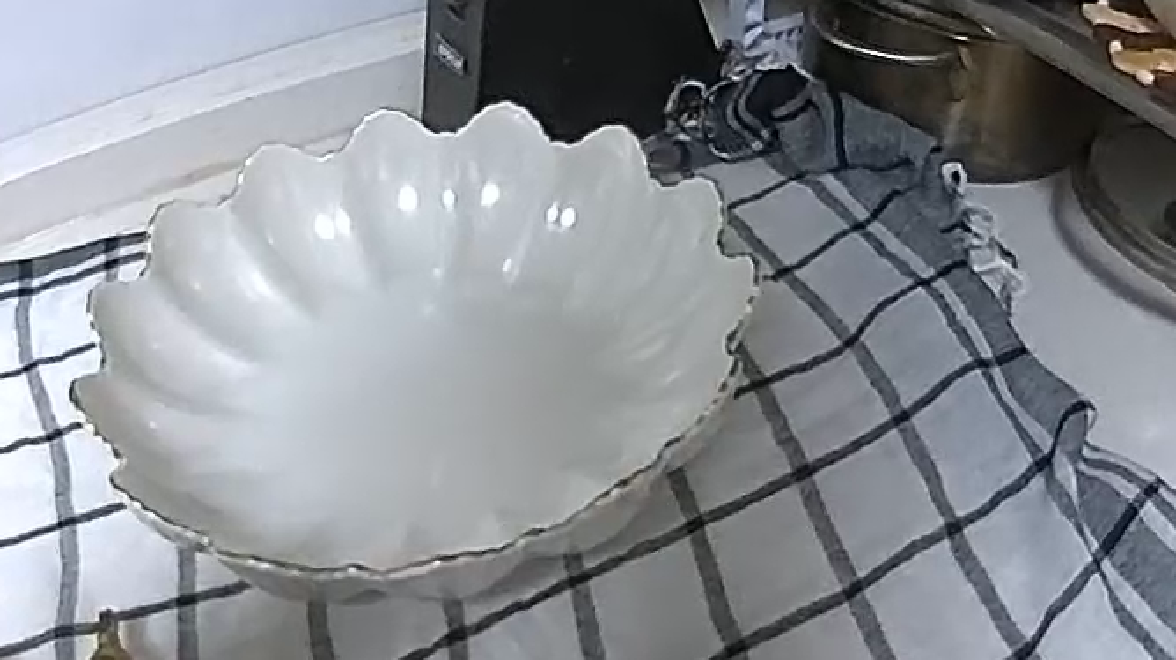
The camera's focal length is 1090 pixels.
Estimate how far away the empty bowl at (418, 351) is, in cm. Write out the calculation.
Physical size ≈ 27.4 cm
Edge pixels: (104, 437), (724, 237)
Size in the image = √((724 - 104)² + (437 - 237)²) = 651 px
Distance = focal length · physical size / size in the image = 1090 · 27.4 / 651 = 45.9 cm
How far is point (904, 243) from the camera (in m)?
0.544
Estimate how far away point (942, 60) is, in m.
0.541
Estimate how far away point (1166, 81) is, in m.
0.436
